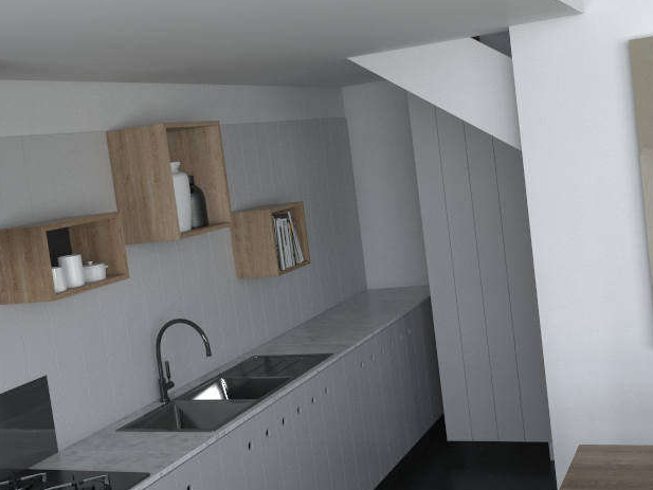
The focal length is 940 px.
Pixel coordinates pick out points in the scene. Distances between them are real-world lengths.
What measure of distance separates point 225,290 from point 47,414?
1423 millimetres

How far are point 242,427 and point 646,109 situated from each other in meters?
1.99

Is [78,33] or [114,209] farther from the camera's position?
[114,209]

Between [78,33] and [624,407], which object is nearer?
[78,33]

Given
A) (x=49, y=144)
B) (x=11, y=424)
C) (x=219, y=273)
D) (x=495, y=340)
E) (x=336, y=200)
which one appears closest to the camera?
(x=11, y=424)

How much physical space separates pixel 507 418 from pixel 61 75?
3.17 m

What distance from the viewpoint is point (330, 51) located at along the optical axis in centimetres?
390

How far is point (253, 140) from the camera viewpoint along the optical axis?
513 cm

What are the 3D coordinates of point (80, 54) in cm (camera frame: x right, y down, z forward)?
(-79, -61, 299)

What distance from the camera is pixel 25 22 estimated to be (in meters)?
2.28

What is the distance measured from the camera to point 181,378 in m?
4.32

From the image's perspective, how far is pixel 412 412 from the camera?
5.47 meters

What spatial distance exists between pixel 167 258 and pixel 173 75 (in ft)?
2.73

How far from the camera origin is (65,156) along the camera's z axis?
3.68 metres

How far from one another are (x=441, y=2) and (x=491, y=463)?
10.6ft

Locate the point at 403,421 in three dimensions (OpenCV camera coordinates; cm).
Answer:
(44, 100, 533)

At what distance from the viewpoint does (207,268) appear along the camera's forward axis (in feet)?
15.1

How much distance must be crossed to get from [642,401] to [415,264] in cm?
265

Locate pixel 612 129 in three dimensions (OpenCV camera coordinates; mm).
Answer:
(1136, -460, 3722)

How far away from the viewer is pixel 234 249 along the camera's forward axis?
4.83m

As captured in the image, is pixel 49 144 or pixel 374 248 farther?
pixel 374 248

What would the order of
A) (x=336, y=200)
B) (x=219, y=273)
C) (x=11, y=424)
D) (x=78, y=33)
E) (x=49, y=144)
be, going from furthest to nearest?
(x=336, y=200), (x=219, y=273), (x=49, y=144), (x=11, y=424), (x=78, y=33)

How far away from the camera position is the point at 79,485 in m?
3.01
